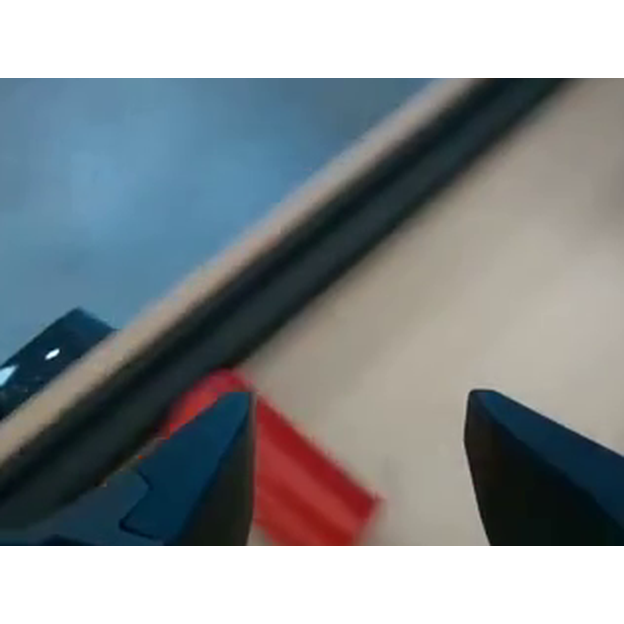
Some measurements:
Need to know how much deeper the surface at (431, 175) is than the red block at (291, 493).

5.6 cm

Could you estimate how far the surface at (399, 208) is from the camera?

22.0 cm

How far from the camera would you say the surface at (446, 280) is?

22.2 cm

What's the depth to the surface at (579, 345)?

21.4 cm

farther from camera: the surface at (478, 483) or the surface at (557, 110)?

the surface at (557, 110)

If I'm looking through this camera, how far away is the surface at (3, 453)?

17.7 cm

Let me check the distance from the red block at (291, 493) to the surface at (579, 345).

11.1 cm

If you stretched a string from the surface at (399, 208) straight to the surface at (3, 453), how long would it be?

14.6 cm

